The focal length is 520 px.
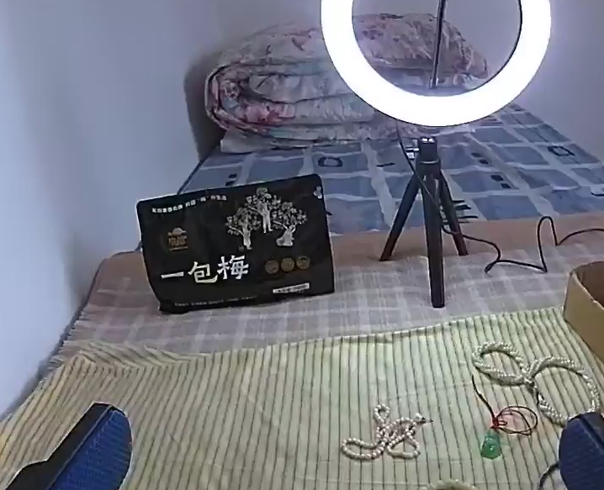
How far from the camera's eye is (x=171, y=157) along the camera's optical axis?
115.9 cm

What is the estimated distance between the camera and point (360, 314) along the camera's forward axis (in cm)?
60.8

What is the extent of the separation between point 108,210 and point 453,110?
565mm

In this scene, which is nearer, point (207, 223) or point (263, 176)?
point (207, 223)

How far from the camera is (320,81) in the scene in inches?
50.66

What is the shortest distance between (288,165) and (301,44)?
31.8cm

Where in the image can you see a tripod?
[436,12]

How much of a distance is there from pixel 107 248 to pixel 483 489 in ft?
2.179

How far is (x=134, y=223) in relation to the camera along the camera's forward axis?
0.922 meters

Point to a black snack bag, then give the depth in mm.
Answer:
(235, 255), 640 mm

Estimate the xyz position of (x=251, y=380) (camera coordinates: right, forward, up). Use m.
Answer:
(-0.052, 0.519, -0.138)

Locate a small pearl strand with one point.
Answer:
(385,439)

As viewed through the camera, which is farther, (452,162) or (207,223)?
(452,162)

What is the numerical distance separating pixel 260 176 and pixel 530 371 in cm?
82.6

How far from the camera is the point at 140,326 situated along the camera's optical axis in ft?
2.071

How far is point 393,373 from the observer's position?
0.502 m

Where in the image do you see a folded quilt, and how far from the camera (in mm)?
(288,87), 1288 mm

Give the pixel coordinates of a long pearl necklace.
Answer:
[541, 378]

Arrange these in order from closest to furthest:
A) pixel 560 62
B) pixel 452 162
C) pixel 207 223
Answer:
pixel 207 223
pixel 452 162
pixel 560 62

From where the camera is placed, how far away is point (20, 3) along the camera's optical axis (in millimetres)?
550

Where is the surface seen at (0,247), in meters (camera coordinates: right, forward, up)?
(-0.346, 0.522, 0.000)

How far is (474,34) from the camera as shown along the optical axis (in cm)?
165.6
